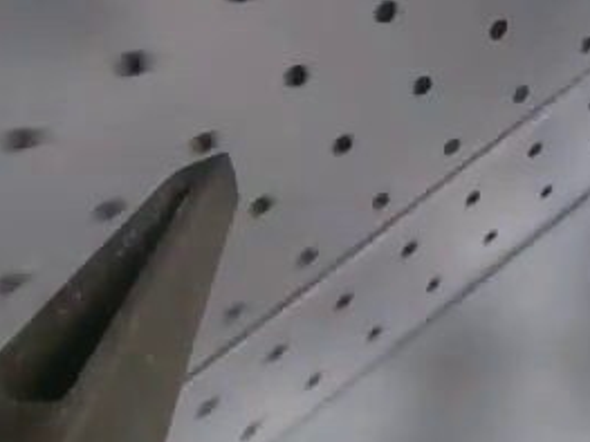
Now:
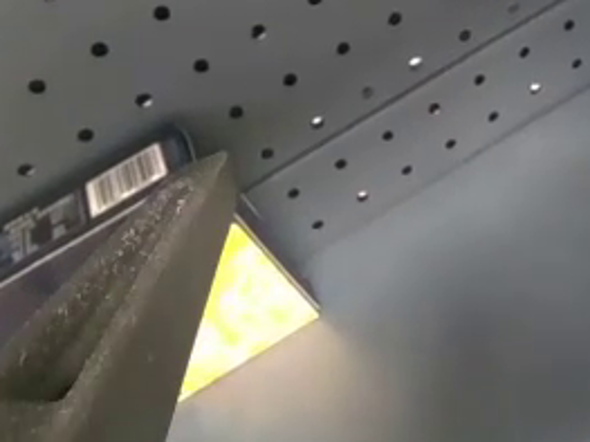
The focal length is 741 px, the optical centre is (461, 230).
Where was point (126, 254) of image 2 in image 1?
on the gripper
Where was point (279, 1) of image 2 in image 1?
[55, 223]
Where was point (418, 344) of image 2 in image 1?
out of view
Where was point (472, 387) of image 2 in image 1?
out of view
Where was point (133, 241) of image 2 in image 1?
on the gripper
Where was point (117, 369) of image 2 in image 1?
on the gripper
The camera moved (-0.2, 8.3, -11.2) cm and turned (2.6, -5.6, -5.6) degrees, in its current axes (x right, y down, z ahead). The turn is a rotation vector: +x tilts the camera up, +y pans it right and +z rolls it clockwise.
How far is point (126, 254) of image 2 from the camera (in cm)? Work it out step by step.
Match in image 1: it moves with the camera, so can't triangulate
Depth by eye ≈ 9.9 cm
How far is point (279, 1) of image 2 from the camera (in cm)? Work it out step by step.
Match in image 1: (55, 223)
Lens distortion: small
Corrected for the turn = (55, 223) rotated by (-2.6, 5.6, 5.6) degrees = (146, 222)
Disparity in y = 222 − 1 = 221 px
Pixels from centre = 222 − 230 = -8 px
Depth = (focal length × move down − pixels from centre × move ahead) / disparity = (741 × 8.3 − (-8) × (-11.2)) / 221 = (6150.3 − 89.6) / 221 = 6060.7 / 221 = 27.4 cm
